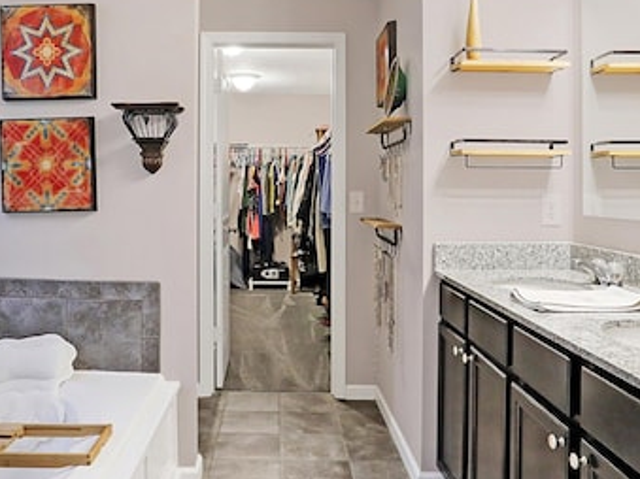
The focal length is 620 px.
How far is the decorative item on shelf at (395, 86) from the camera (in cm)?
282.4
